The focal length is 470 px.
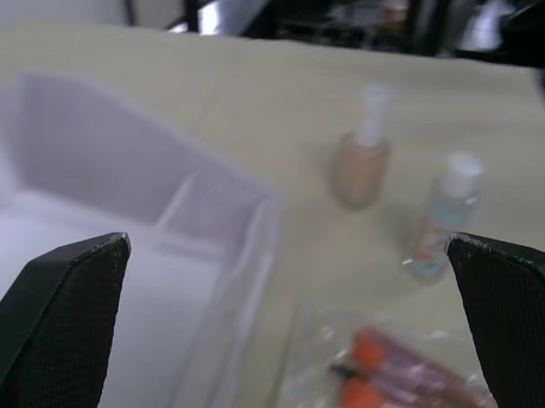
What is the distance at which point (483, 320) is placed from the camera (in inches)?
3.53

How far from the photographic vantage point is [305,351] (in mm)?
309

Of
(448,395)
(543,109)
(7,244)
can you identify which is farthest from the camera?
(543,109)

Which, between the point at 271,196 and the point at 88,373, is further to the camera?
the point at 271,196

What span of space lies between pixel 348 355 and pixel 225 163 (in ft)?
0.492

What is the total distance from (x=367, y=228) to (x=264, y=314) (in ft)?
0.412

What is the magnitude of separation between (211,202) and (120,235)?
230mm

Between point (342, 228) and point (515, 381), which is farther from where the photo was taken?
point (342, 228)

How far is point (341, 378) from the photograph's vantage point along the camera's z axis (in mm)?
295

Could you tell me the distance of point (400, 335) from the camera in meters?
0.323

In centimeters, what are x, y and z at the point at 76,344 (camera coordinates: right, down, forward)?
(-3.1, 2.2, 7.1)

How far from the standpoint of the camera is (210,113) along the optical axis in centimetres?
53.6

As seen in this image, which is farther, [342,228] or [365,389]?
[342,228]

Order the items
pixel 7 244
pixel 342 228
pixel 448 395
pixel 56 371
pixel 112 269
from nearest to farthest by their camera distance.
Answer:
pixel 56 371 < pixel 112 269 < pixel 7 244 < pixel 448 395 < pixel 342 228

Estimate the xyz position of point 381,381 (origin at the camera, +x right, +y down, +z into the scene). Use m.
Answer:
(0.066, 0.108, 0.289)

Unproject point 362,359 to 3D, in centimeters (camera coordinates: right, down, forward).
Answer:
(5.7, 9.9, 30.1)

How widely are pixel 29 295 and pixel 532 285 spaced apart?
0.252ft

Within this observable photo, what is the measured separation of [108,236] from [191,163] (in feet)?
0.729

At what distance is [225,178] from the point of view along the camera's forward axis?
0.315m

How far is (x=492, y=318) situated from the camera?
0.286 ft

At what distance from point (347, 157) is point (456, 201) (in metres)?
0.107

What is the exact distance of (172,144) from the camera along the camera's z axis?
1.005 feet

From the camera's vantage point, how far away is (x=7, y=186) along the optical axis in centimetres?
21.8
